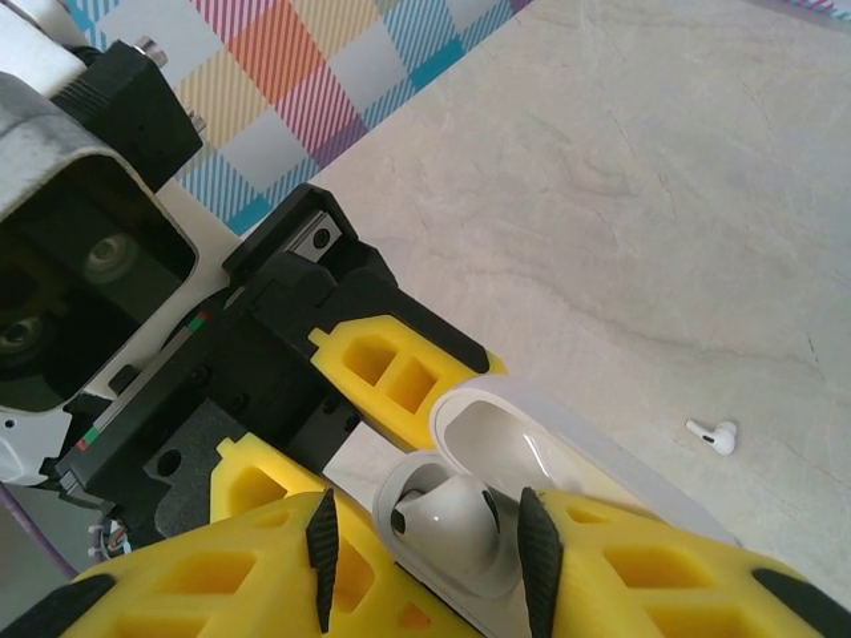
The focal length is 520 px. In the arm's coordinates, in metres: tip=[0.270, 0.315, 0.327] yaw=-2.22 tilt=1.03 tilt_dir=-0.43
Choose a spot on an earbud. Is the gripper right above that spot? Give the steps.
Earbud: pixel (450, 524)
Going straight down, the gripper lands at: (427, 517)
Offset right in the picture ~ 0.005 m
Offset up in the picture ~ -0.002 m
Picture right, in the arm's axes = (cos(yaw), sin(yaw)) = (cos(-2.22), sin(-2.22)) = (-0.605, -0.797)
Picture up, in the arm's axes = (-sin(yaw), cos(yaw)) = (0.797, -0.605)
Move = offset right * picture right + offset up * picture up = 0.005 * (-0.605, -0.797) + (-0.002) * (0.797, -0.605) = (-0.005, -0.003) m
Goal = tip + move = (0.270, 0.315) + (-0.005, -0.003) = (0.265, 0.312) m
Distance to move = sqrt((-0.005)**2 + (-0.003)**2) = 0.006 m
Lined up (within 0.02 m)? 0.006 < 0.02, so yes
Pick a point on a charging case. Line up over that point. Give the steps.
Charging case: pixel (500, 431)
Going straight down, the gripper lands at: (427, 517)
Offset right in the picture ~ 0.015 m
Offset up in the picture ~ 0.014 m
Picture right, in the arm's axes = (cos(yaw), sin(yaw)) = (cos(-2.22), sin(-2.22)) = (-0.605, -0.797)
Picture up, in the arm's axes = (-sin(yaw), cos(yaw)) = (0.797, -0.605)
Move = offset right * picture right + offset up * picture up = 0.015 * (-0.605, -0.797) + 0.014 * (0.797, -0.605) = (0.002, -0.020) m
Goal = tip + move = (0.270, 0.315) + (0.002, -0.020) = (0.272, 0.295) m
Distance to move = sqrt(0.002**2 + (-0.020)**2) = 0.02010 m
Lined up already (within 0.02 m)? 0.02010 >= 0.02, so no
